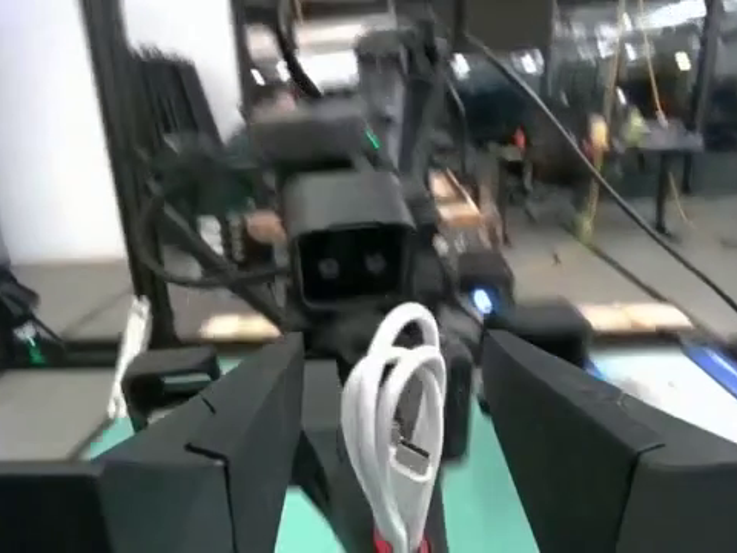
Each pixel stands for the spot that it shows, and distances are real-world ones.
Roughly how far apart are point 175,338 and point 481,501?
0.489 m

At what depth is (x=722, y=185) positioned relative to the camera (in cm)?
424.7

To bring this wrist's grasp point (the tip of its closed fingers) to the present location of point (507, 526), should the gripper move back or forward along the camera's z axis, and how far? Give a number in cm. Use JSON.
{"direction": "forward", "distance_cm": 29.1}

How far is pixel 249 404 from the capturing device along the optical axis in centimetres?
7.1

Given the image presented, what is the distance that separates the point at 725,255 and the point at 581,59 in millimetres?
1859

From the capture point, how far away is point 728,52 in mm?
3899

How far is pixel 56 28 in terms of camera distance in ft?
11.356

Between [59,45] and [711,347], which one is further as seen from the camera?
[59,45]

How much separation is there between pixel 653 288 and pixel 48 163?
14.087 feet

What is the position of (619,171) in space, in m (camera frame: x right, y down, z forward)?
(1.921, -0.806, 3.825)

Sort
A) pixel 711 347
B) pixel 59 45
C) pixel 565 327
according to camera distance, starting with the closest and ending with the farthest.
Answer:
pixel 565 327 → pixel 711 347 → pixel 59 45

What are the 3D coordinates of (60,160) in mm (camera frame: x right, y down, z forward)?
(-2372, -893, 3747)

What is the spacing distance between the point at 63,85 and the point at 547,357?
440.0 cm

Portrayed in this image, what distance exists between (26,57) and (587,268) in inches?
164.61

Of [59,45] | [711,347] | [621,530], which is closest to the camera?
[621,530]

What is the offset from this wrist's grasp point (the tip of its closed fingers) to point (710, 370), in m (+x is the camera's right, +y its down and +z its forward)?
(0.329, 0.076, 0.386)

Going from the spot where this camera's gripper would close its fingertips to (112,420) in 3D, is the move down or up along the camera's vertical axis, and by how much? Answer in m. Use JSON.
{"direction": "down", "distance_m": 0.152}

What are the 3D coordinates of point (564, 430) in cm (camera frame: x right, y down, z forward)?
(2.9, 2.3, 7.3)

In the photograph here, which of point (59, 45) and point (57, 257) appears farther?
point (57, 257)

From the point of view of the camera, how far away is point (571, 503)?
7.3 cm

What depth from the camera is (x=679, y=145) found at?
350.5cm

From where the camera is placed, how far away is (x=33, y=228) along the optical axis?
3.947 metres

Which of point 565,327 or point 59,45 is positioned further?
point 59,45

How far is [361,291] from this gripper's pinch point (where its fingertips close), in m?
0.104

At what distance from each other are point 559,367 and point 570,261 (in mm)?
3459

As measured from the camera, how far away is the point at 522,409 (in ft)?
0.283

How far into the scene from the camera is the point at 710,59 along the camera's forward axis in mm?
3899
